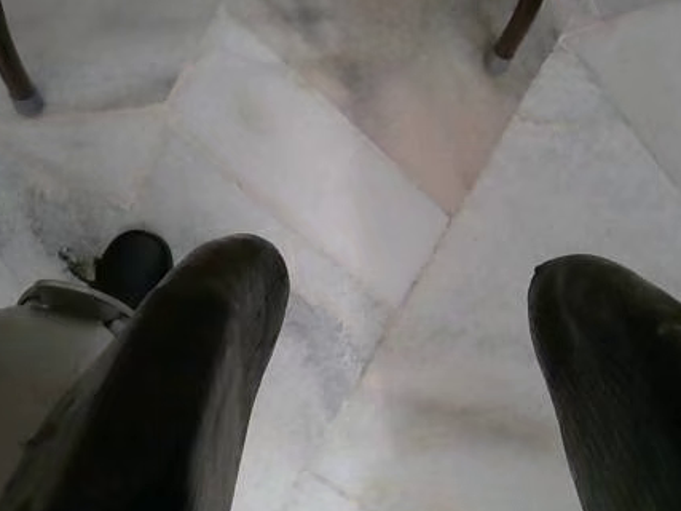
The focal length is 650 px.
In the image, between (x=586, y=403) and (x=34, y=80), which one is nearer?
(x=586, y=403)

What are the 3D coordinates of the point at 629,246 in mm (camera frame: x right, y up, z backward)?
(321, 10, -697)

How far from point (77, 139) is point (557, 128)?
489mm

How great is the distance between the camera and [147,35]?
59.2 centimetres

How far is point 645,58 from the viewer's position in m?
0.681

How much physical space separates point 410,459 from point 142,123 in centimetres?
43.8

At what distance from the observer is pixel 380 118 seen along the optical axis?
0.637m

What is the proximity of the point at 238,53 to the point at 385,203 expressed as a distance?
20.7 cm

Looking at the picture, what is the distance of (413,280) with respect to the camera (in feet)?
2.158

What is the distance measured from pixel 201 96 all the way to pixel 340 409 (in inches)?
13.54

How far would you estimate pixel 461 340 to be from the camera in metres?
0.672

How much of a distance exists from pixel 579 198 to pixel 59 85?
1.776ft

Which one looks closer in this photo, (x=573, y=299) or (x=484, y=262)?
(x=573, y=299)

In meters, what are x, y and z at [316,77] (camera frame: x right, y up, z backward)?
(-0.025, 0.178, -0.623)

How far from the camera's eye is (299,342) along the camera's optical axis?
0.644 metres

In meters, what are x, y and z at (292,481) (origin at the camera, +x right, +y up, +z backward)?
(-0.050, -0.232, -0.656)

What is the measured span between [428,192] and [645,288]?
57.5 cm

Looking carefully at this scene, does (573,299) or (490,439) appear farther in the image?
(490,439)

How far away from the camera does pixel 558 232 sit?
680mm

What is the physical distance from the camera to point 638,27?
67.6cm

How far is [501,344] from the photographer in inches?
26.76
